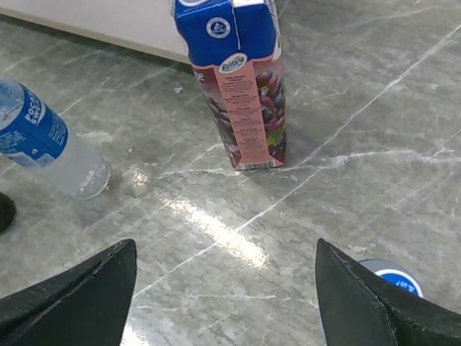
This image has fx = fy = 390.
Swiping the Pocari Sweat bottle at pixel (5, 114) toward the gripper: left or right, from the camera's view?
Right.
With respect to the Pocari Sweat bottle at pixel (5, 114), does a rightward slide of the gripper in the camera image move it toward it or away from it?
Away from it.
